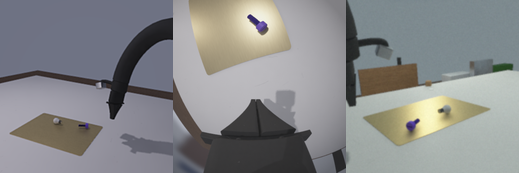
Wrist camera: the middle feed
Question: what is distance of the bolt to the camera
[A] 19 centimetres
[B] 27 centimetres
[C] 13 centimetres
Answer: [C] 13 centimetres

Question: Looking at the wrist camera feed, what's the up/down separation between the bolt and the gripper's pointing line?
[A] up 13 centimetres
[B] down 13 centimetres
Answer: [A] up 13 centimetres

